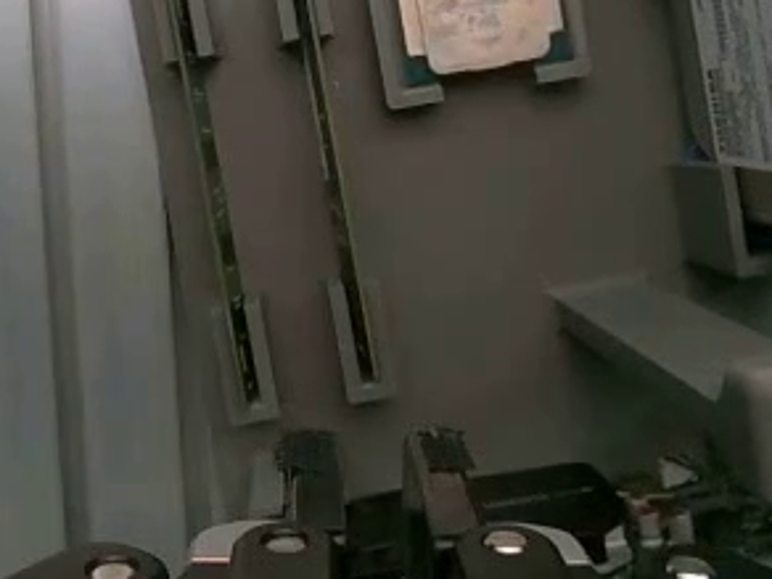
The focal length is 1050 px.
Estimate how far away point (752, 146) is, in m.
0.288
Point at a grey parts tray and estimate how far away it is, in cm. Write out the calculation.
Pixel: (384, 215)
Edges: (172, 223), (686, 138)
Apparent size = √((686 - 172)² + (223 - 138)²) = 521 px
Real size ≈ 16.7 cm
Distance from the camera = focal length · real size / apparent size = 1050 · 16.7 / 521 = 33.7 cm
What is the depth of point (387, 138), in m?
0.331
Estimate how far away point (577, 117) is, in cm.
33.4
